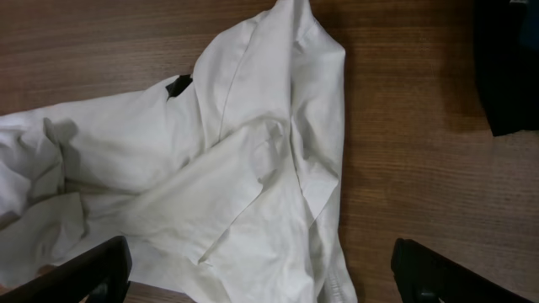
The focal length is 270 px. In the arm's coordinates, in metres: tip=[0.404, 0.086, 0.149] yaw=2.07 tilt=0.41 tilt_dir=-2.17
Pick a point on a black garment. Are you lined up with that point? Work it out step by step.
Black garment: at (506, 59)
Spot straight below the gripper: (298, 183)
Gap right in the image ≈ 0.140 m
Gap up in the image ≈ 0.091 m
Image right, in the arm's axes = (cos(yaw), sin(yaw)) = (cos(2.07), sin(2.07)) = (-0.479, 0.878)
Image up, in the arm's axes = (-sin(yaw), cos(yaw)) = (-0.878, -0.479)
Move = gap right × image right + gap up × image up = 0.140 × (-0.479, 0.878) + 0.091 × (-0.878, -0.479) = (-0.147, 0.079) m
Goal = tip + move = (0.404, 0.086) + (-0.147, 0.079) = (0.257, 0.165) m
Length of the move = √((-0.147)² + 0.079²) = 0.167 m
Lined up (within 0.02 m)? 0.167 ≥ 0.02, so no
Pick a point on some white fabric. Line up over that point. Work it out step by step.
White fabric: at (200, 172)
Spot straight below the gripper: (298, 183)
Gap right in the image ≈ -0.089 m
Gap up in the image ≈ 0.005 m
Image right, in the arm's axes = (cos(yaw), sin(yaw)) = (cos(2.07), sin(2.07)) = (-0.479, 0.878)
Image up, in the arm's axes = (-sin(yaw), cos(yaw)) = (-0.878, -0.479)
Move = gap right × image right + gap up × image up = -0.089 × (-0.479, 0.878) + 0.005 × (-0.878, -0.479) = (0.038, -0.081) m
Goal = tip + move = (0.404, 0.086) + (0.038, -0.081) = (0.442, 0.005) m
Length of the move = √(0.038² + (-0.081)²) = 0.089 m
Lined up already (within 0.02 m)? 0.089 ≥ 0.02, so no
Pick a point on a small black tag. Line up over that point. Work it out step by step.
Small black tag: at (178, 85)
Spot straight below the gripper: (298, 183)
Gap right in the image ≈ -0.109 m
Gap up in the image ≈ 0.084 m
Image right, in the arm's axes = (cos(yaw), sin(yaw)) = (cos(2.07), sin(2.07)) = (-0.479, 0.878)
Image up, in the arm's axes = (-sin(yaw), cos(yaw)) = (-0.878, -0.479)
Move = gap right × image right + gap up × image up = -0.109 × (-0.479, 0.878) + 0.084 × (-0.878, -0.479) = (-0.022, -0.136) m
Goal = tip + move = (0.404, 0.086) + (-0.022, -0.136) = (0.382, -0.050) m
Length of the move = √((-0.022)² + (-0.136)²) = 0.138 m
Lined up already (within 0.02 m)? 0.138 ≥ 0.02, so no
